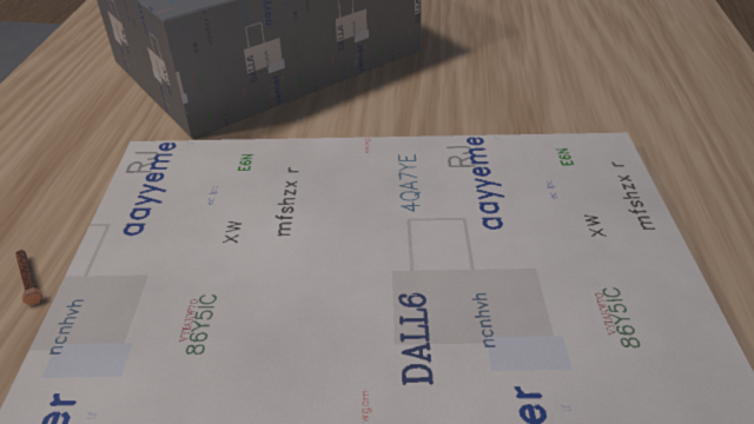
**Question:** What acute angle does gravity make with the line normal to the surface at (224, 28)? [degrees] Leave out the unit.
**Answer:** 90

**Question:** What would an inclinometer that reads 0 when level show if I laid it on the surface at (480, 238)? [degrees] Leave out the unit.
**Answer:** 0

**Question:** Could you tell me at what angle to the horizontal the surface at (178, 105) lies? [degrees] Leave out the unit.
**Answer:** 89

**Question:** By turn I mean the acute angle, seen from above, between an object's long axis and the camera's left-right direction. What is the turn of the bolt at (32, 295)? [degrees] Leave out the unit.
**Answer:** 59

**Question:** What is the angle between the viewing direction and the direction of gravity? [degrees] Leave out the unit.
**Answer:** 49

